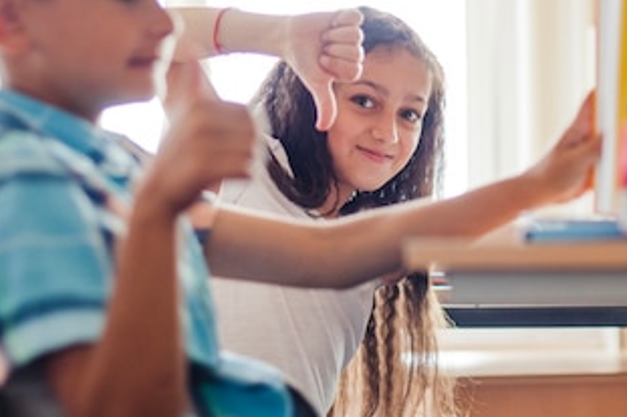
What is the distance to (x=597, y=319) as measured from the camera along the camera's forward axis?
9.00 feet

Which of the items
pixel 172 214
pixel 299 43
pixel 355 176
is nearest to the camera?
pixel 172 214

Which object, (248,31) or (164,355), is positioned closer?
(164,355)

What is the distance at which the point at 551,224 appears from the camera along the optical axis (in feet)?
3.72

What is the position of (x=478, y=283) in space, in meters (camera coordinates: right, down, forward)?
(0.11, 0.05, 0.97)

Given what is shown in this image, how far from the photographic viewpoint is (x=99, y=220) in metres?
0.94

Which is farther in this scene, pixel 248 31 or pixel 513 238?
pixel 248 31

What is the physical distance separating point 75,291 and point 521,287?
0.30m

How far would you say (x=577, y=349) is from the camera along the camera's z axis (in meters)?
3.64

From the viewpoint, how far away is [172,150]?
0.89 meters

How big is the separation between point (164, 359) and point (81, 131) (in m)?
0.22

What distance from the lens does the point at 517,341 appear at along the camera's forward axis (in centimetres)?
370

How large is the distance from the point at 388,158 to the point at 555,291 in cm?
101

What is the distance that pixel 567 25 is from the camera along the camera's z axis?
364cm

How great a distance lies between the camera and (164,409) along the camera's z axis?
900mm

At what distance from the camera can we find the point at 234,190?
6.24ft

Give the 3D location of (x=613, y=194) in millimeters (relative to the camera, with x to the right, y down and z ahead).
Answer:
(255, -12, 1184)

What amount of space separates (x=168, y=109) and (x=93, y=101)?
169mm

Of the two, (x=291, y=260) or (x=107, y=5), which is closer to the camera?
(x=107, y=5)

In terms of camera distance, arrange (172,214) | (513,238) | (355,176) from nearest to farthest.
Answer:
(172,214) < (513,238) < (355,176)

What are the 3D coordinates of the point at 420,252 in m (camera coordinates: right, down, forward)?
(0.07, 0.03, 0.94)

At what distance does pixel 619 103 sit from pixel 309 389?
0.74 m

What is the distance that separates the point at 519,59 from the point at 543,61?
69 mm
